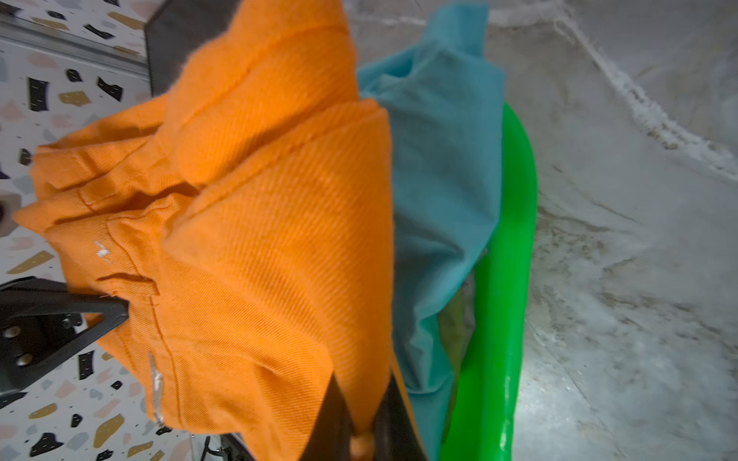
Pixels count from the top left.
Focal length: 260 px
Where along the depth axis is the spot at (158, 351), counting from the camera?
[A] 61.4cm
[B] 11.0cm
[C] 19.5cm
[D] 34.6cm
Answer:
[C] 19.5cm
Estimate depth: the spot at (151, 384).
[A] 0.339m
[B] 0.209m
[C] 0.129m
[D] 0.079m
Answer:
[B] 0.209m
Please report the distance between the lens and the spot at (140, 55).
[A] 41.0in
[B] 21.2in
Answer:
[B] 21.2in
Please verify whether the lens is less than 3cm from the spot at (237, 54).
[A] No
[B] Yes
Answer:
[A] No
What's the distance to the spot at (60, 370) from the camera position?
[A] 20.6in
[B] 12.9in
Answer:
[A] 20.6in
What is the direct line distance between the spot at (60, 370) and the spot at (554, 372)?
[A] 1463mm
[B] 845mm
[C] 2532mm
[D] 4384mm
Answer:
[B] 845mm
